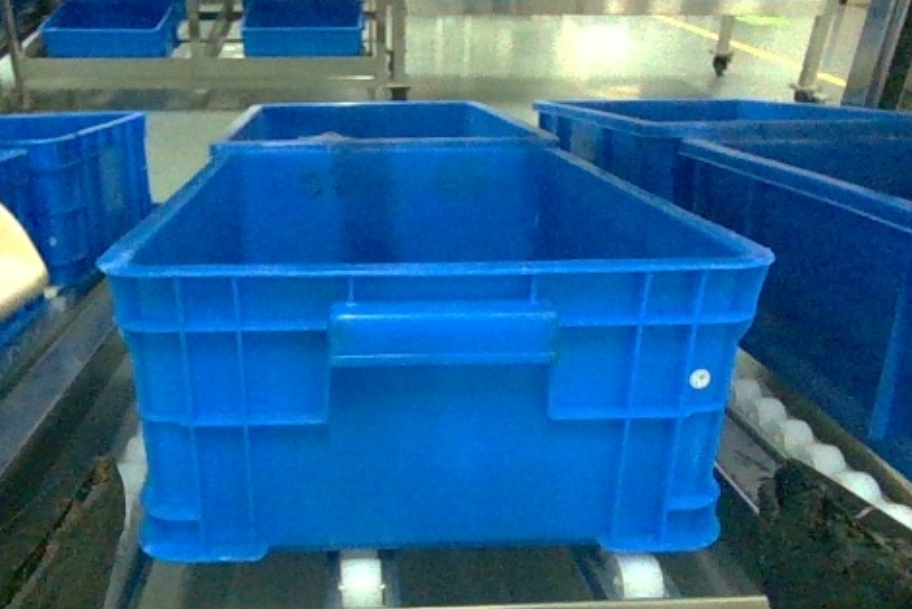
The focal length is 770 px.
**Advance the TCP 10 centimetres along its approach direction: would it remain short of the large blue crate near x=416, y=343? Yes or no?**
Yes.

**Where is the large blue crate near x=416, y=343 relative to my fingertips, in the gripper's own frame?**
1.1 centimetres to the right, then 11.2 centimetres down, then 21.8 centimetres forward.

